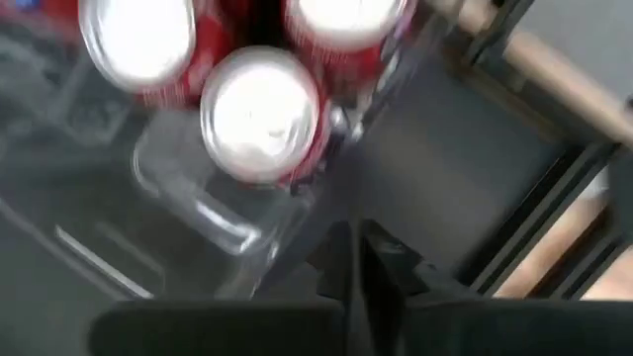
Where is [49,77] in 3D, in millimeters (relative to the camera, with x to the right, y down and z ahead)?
(-247, -94, 288)

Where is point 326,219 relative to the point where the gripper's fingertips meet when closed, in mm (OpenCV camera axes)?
(-7, 15, 174)

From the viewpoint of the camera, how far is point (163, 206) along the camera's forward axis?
29.1 centimetres

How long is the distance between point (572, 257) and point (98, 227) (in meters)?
0.413

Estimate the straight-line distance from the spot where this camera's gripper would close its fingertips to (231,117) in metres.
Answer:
0.085

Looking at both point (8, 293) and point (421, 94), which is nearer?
point (421, 94)

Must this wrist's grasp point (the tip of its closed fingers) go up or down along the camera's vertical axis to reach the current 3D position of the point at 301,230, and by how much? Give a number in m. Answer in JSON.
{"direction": "down", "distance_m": 0.025}

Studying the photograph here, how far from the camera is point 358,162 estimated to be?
278mm

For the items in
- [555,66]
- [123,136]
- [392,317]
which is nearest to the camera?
[392,317]

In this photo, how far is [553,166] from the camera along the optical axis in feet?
0.873

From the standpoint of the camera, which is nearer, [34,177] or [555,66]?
[555,66]

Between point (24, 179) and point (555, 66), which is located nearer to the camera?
point (555, 66)

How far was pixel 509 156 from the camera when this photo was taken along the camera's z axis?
27.0 cm

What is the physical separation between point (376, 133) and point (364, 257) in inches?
7.89

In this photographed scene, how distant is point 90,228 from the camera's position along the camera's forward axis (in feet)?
0.972

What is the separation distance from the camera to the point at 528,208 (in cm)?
26.7

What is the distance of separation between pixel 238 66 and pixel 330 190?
151 millimetres

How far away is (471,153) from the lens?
272 mm

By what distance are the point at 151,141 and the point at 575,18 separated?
14.56 inches

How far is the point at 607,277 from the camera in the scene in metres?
0.258

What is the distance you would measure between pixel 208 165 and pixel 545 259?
0.974 feet

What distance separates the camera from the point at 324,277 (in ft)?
0.218

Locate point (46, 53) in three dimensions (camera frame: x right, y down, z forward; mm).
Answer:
(-248, -115, 287)

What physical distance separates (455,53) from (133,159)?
291mm

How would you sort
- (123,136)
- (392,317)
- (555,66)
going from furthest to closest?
(123,136) → (555,66) → (392,317)

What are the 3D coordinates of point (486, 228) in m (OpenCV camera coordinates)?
(0.140, 0.041, 0.275)

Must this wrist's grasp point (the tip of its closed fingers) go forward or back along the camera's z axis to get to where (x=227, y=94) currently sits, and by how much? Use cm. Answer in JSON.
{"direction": "forward", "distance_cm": 4.2}
